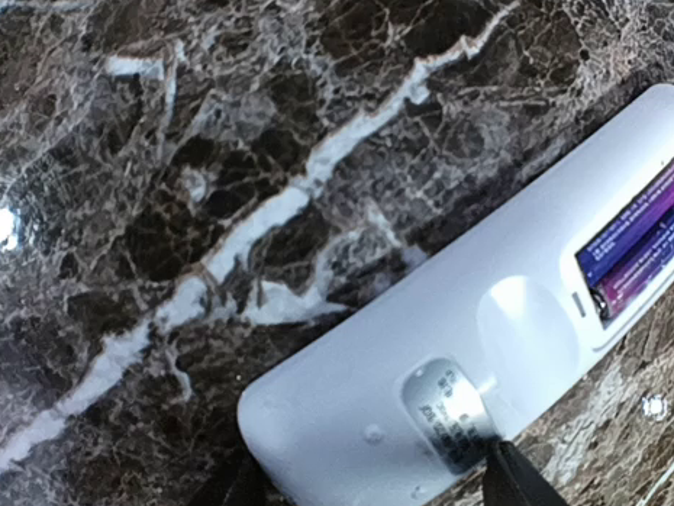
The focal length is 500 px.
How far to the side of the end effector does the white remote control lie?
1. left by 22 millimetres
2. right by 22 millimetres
2
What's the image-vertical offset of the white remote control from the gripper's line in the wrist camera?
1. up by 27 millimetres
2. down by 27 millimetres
1
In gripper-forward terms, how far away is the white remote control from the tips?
7 millimetres
